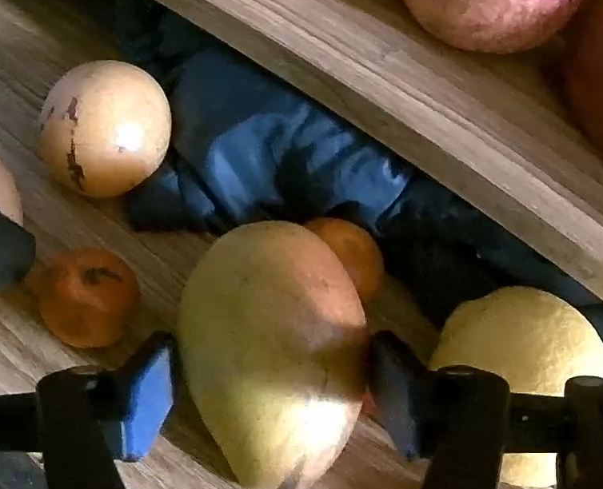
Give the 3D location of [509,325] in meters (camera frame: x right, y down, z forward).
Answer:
(0.058, 0.023, 0.161)

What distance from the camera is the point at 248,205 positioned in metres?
0.20

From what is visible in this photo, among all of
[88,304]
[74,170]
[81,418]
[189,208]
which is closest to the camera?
[81,418]

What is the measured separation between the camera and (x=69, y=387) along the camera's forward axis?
0.285 feet

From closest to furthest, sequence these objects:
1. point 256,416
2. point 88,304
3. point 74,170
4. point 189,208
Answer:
1. point 256,416
2. point 88,304
3. point 74,170
4. point 189,208

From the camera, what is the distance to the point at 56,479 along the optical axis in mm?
63

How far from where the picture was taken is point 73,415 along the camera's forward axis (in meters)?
0.08

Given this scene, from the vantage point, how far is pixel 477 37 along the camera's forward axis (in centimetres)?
17.4

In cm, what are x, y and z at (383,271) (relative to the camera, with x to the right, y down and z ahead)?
(2.7, 0.9, 19.4)

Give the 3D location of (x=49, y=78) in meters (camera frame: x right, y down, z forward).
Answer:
(-0.104, -0.068, 0.225)

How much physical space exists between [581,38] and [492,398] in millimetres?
138

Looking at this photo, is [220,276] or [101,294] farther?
[101,294]

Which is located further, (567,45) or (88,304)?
(567,45)

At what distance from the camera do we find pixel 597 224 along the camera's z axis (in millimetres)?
163

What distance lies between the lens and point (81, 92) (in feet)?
0.57

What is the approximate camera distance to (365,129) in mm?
174

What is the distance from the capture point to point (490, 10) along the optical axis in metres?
0.16

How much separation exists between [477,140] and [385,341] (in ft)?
0.24

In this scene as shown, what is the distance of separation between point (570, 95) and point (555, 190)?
40 millimetres

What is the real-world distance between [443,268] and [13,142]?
0.527 feet

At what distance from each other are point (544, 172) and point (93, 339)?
0.462 feet

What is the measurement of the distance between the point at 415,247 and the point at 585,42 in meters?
0.09

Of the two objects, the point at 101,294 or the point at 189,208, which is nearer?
the point at 101,294
